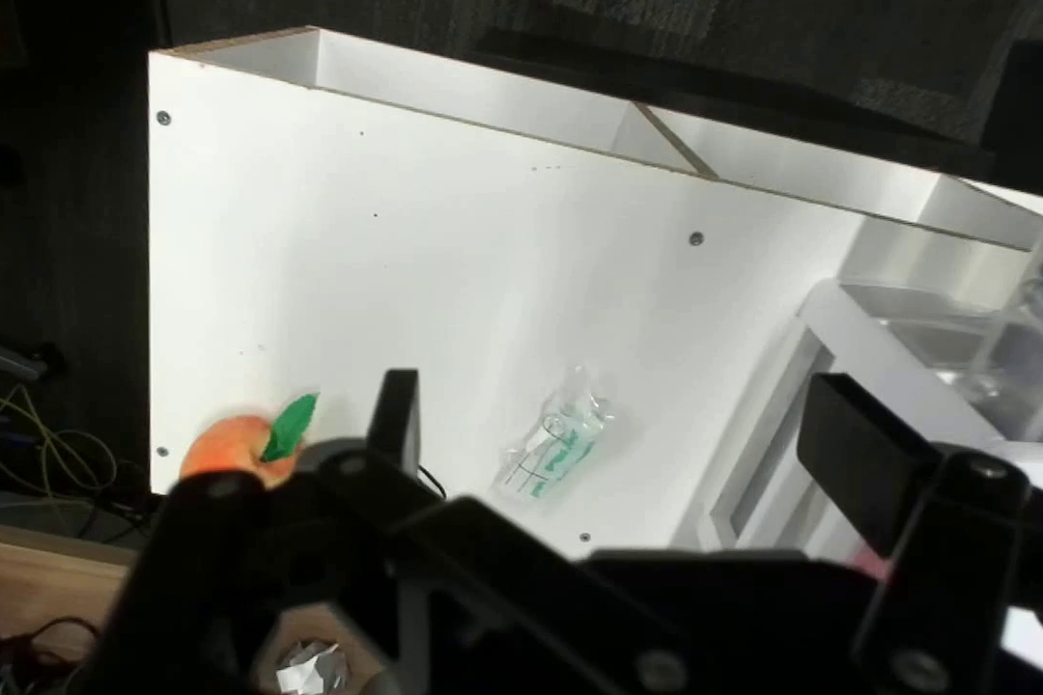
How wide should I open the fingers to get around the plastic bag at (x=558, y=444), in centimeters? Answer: 3.8 cm
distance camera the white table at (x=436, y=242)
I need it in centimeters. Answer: 39.4 cm
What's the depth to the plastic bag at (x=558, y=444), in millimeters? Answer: 447 mm
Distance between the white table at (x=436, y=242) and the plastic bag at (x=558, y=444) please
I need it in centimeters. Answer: 15.0 cm
